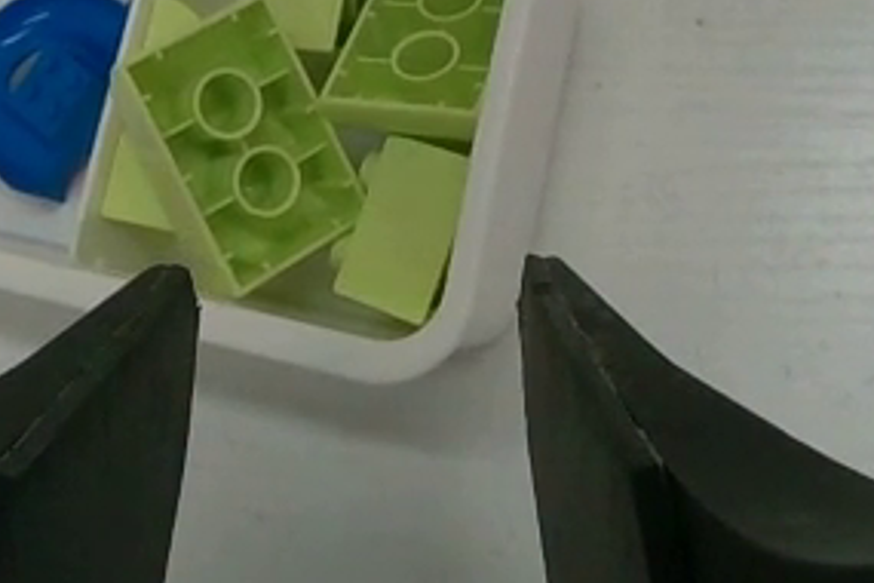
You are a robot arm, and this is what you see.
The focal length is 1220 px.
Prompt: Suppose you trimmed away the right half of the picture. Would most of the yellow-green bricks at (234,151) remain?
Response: Yes.

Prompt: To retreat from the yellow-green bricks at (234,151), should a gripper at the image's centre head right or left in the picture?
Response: Right.

